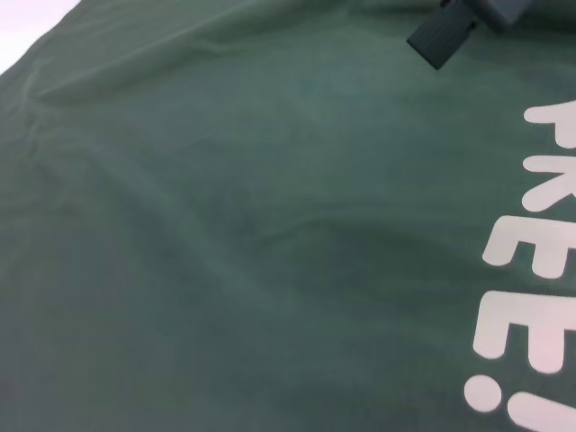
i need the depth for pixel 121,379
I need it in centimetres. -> 27.1 centimeters or so.
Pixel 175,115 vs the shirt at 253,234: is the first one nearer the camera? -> No.
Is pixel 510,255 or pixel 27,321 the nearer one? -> That's pixel 510,255.
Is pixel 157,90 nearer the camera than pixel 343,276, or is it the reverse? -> Pixel 343,276 is in front.
